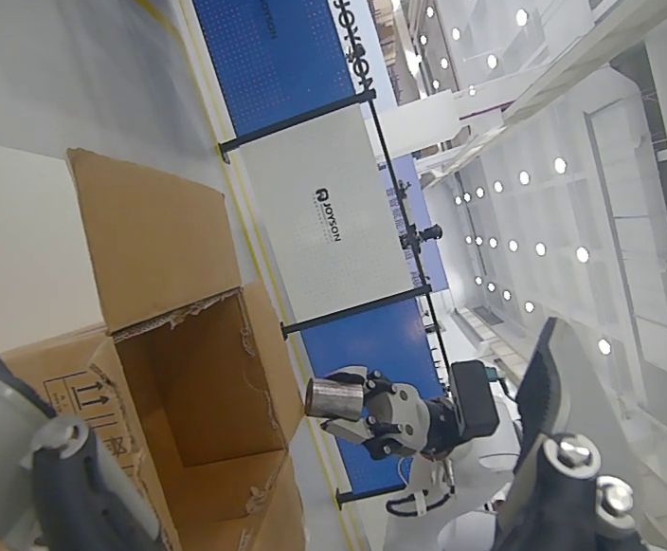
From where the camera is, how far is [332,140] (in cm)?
318.7

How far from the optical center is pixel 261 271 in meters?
3.358

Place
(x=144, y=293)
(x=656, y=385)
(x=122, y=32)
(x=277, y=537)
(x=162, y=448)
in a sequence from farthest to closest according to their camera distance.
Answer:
(x=656, y=385) > (x=122, y=32) > (x=162, y=448) > (x=277, y=537) > (x=144, y=293)

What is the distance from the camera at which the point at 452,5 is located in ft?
22.000

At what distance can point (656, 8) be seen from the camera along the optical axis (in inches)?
159.12

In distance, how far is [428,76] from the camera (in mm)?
6994

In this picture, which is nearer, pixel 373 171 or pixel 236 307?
pixel 236 307

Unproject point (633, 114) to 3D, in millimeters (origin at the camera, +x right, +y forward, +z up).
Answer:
(3223, 4908, 1733)

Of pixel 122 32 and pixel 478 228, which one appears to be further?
pixel 478 228

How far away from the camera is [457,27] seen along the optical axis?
6.761 metres

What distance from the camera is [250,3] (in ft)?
10.438

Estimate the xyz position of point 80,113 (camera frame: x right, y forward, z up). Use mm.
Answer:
(-967, 1729, 619)

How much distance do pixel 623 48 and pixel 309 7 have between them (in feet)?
11.521

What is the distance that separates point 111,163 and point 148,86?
243.7 cm

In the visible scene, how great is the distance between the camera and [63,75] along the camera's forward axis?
1703mm

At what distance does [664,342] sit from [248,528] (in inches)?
245.72

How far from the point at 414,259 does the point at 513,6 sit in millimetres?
4446

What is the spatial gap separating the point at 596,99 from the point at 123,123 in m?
5.311

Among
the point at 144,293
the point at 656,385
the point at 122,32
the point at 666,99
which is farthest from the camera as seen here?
the point at 656,385

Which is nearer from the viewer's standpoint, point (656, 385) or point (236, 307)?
point (236, 307)

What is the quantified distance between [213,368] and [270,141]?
9.418 feet

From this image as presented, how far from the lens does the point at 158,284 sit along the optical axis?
0.354m

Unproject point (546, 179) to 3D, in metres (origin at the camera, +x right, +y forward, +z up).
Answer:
(3.005, 6.492, 1.350)
